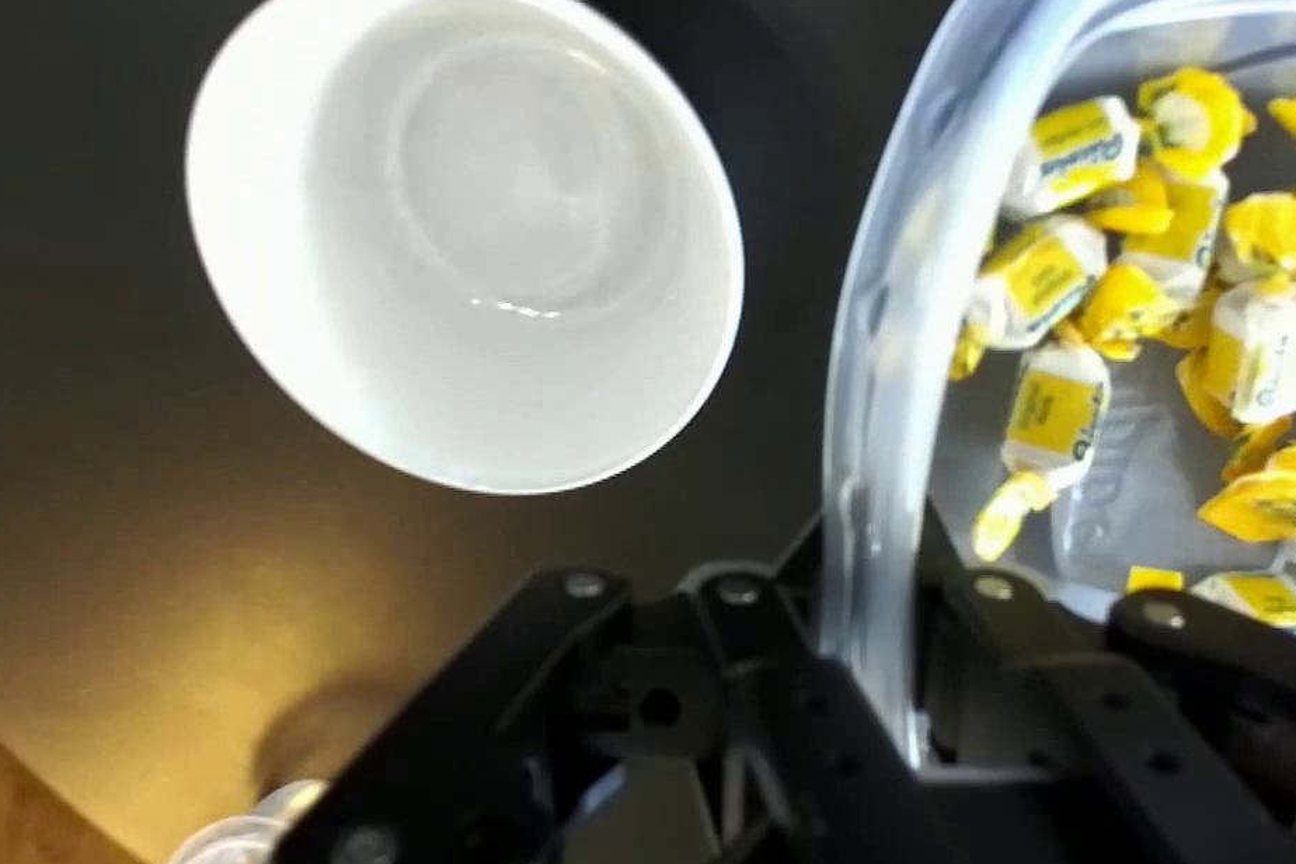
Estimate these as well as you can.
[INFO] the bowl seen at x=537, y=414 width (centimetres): 16.9
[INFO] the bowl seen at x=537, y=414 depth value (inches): 13.8
